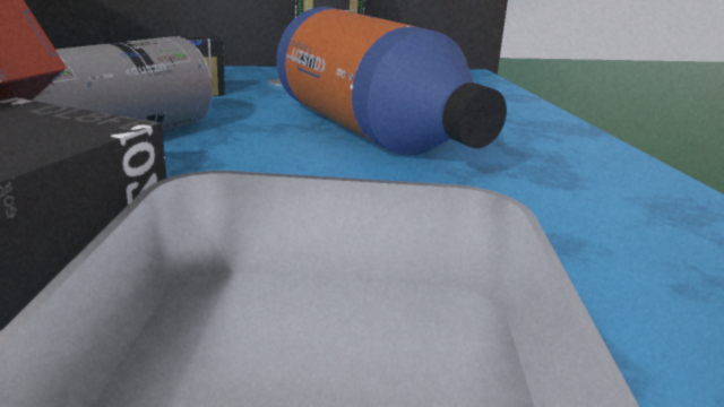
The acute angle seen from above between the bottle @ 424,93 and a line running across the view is 58 degrees.
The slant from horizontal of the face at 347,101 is 81 degrees.
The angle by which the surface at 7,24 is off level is 55 degrees.
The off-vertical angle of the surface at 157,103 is 5 degrees.
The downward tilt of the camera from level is 24 degrees.
